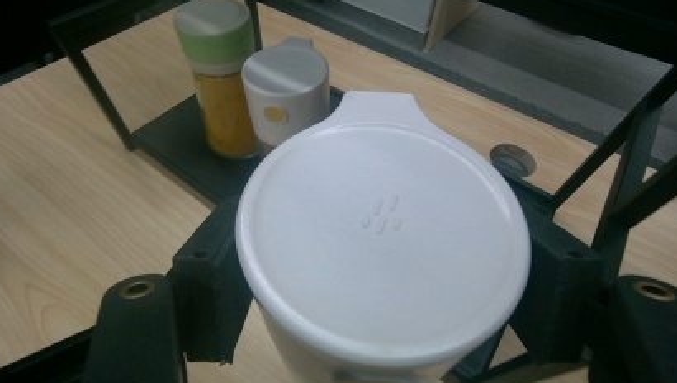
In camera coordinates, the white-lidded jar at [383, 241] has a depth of 0.08 metres.
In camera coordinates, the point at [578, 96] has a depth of 1.55 metres.
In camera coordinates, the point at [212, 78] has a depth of 0.33 metres.
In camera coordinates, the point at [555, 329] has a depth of 0.07 metres.
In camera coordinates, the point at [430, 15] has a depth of 1.65 metres.
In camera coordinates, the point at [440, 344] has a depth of 0.06 metres.
